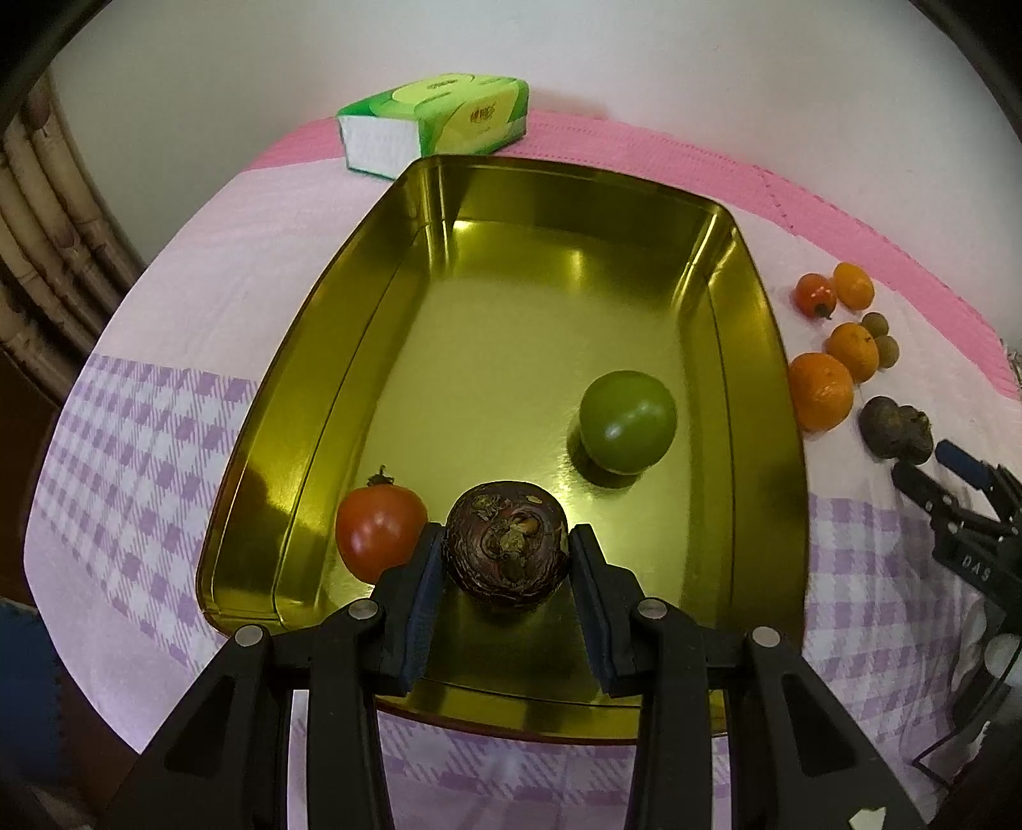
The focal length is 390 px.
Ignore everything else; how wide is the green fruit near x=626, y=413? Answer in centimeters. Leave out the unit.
3.4

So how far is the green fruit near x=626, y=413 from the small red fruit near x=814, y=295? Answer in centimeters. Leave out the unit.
18.5

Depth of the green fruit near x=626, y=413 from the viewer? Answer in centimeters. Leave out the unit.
12.5

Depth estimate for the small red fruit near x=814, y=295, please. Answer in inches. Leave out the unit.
7.2

